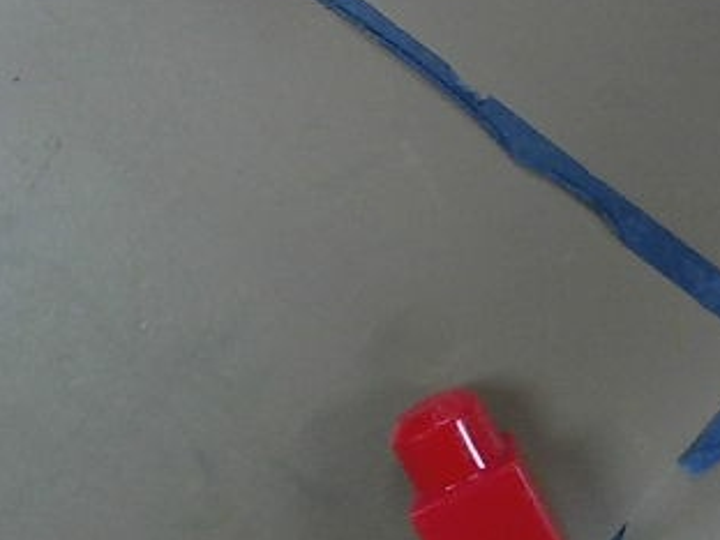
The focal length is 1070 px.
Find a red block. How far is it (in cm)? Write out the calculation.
Pixel: (481, 520)
Endpoints: (421, 535), (531, 481)
Size in pixels = √((531 − 421)² + (535 − 481)²) = 123 px
Physical size ≈ 3.0 cm
Distance = focal length × physical size ÷ size in pixels = 1070 × 3.0 ÷ 123 = 26.1 cm
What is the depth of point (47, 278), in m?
0.297
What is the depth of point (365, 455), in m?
0.297
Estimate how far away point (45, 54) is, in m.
0.287
